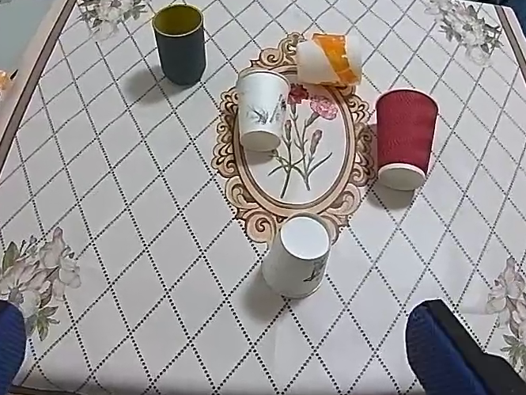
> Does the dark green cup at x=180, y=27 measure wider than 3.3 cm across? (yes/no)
yes
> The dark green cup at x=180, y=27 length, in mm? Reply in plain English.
Measured end to end, the dark green cup at x=180, y=27 is approximately 122 mm.
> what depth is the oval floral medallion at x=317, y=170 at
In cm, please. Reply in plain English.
Measured from the camera, the oval floral medallion at x=317, y=170 is 62.9 cm away.
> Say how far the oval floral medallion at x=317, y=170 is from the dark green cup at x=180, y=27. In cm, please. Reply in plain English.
Straight-line distance, the oval floral medallion at x=317, y=170 to the dark green cup at x=180, y=27: 28.2 cm.
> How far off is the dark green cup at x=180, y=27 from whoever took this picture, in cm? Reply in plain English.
Along the camera's viewing axis, the dark green cup at x=180, y=27 is 68.4 cm out.
